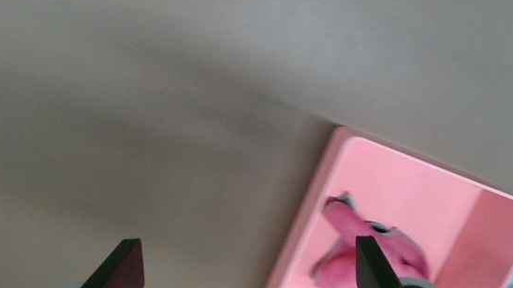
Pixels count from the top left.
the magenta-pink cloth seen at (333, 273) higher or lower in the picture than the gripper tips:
lower
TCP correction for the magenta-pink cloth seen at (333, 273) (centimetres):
right 9.1, down 18.9
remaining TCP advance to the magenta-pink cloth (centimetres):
29.0
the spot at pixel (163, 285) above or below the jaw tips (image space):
below
